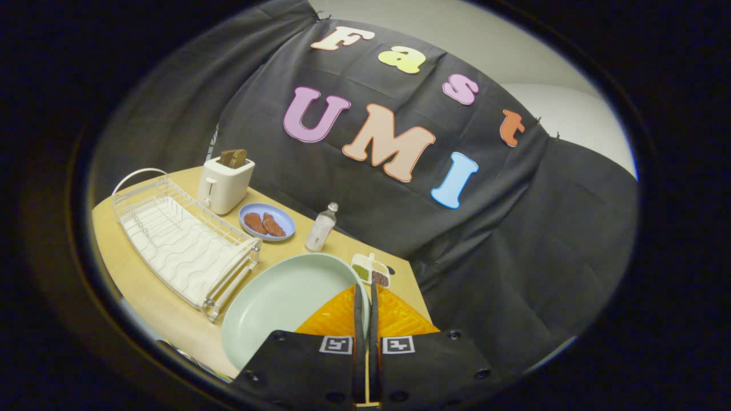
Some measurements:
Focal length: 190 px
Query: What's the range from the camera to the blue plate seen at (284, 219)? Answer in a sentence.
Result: Along the camera's viewing axis, the blue plate seen at (284, 219) is 25.7 in out.
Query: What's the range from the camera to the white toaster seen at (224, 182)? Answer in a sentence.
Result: Along the camera's viewing axis, the white toaster seen at (224, 182) is 16.7 in out.
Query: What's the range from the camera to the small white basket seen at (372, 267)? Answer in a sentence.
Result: Along the camera's viewing axis, the small white basket seen at (372, 267) is 25.9 in out.
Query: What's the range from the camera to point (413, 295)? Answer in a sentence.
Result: Along the camera's viewing axis, point (413, 295) is 24.4 in out.
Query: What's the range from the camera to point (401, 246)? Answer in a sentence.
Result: Along the camera's viewing axis, point (401, 246) is 36.5 in out.
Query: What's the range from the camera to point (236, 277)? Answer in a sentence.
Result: Along the camera's viewing axis, point (236, 277) is 13.2 in out.
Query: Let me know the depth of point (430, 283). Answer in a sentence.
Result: Point (430, 283) lies at roughly 40.7 in from the camera.
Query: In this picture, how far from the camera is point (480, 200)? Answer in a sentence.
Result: From the lens, point (480, 200) is about 33.0 in away.
